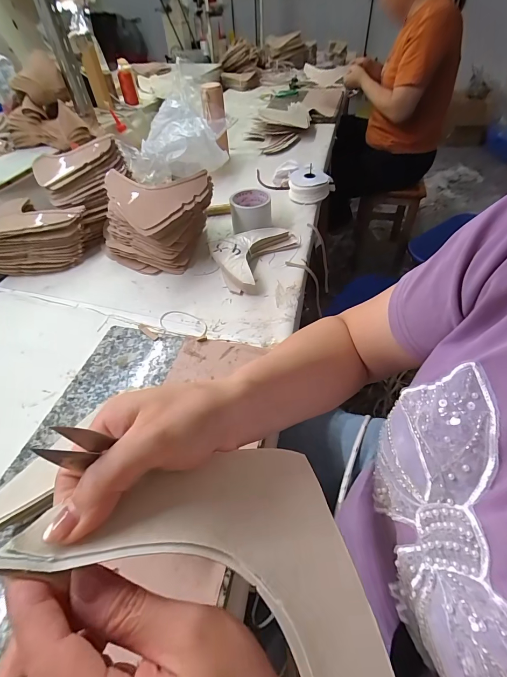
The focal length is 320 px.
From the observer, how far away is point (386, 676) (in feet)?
0.520

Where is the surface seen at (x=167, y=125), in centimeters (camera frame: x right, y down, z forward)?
(-23.7, -58.6, 86.9)

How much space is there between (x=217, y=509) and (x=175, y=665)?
6.2cm

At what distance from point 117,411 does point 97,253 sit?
0.625 meters

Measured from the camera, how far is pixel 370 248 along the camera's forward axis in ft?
6.077

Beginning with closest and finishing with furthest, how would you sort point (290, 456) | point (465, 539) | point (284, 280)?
point (465, 539) < point (290, 456) < point (284, 280)

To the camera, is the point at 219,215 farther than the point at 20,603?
Yes

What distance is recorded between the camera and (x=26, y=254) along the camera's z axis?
631mm

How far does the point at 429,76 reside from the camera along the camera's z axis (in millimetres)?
1088

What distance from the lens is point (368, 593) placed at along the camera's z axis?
1.084ft

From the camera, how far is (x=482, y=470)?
19.5 centimetres

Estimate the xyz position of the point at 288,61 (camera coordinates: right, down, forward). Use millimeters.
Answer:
(230, -1818, 2063)

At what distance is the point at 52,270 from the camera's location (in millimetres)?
667

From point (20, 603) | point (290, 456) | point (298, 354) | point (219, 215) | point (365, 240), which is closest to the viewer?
point (20, 603)

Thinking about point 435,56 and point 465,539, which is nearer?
point 465,539

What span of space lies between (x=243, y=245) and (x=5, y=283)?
1.590 ft

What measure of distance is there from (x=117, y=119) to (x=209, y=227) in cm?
63.2

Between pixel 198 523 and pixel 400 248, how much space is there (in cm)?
204.2

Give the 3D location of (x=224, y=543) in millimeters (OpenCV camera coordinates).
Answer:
(-15, 103, 165)

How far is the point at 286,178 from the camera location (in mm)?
881

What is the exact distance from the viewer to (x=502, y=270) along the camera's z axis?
0.195m

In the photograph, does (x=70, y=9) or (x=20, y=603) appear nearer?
(x=20, y=603)

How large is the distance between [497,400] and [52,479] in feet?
1.316
